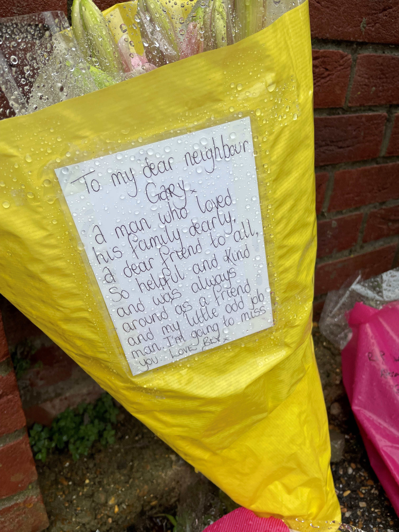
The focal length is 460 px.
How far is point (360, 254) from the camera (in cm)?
68.0
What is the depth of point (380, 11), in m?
0.520
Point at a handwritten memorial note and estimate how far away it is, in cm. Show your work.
Pixel: (174, 241)
Edge pixels: (161, 141), (189, 354)
Span in pixels = √((189 − 161)² + (354 − 141)²) = 215 px
Actual span ≈ 15.4 cm
Depth = focal length × actual span ÷ span in pixels = 460 × 15.4 ÷ 215 = 32.9 cm
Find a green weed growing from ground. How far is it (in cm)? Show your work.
Pixel: (76, 429)
Edge pixels: (32, 447), (118, 411)
Span in pixels = √((118 − 32)² + (447 − 411)²) = 93 px
Actual span ≈ 11.0 cm
Depth = focal length × actual span ÷ span in pixels = 460 × 11.0 ÷ 93 = 54.4 cm
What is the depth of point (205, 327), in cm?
35.6
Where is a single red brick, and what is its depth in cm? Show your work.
Pixel: (348, 137)
Edge pixels: (314, 145), (383, 128)
Span in pixels = √((383 − 314)² + (145 − 128)²) = 71 px
Actual span ≈ 9.0 cm
Depth = focal length × actual span ÷ span in pixels = 460 × 9.0 ÷ 71 = 58.3 cm
